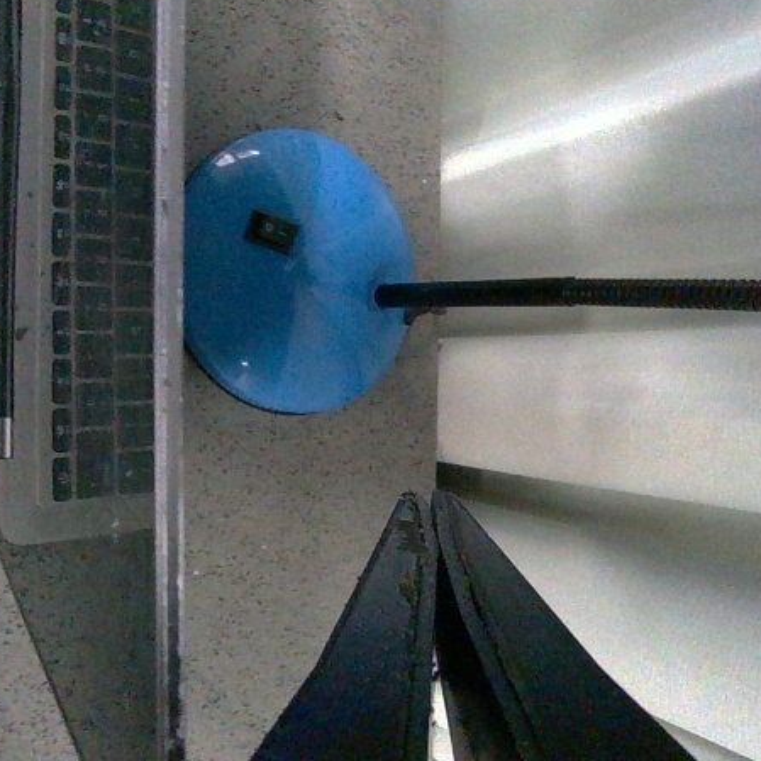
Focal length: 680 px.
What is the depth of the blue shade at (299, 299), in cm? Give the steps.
Actual span ≈ 13.8 cm
Opposite edges: (299, 131), (299, 412)
Span in the image = 412 − 131 = 281 px
Distance from the camera = focal length × actual span ÷ span in the image = 680 × 13.8 ÷ 281 = 33.4 cm
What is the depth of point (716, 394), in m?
0.269
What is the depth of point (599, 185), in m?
0.322
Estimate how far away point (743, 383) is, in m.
0.262
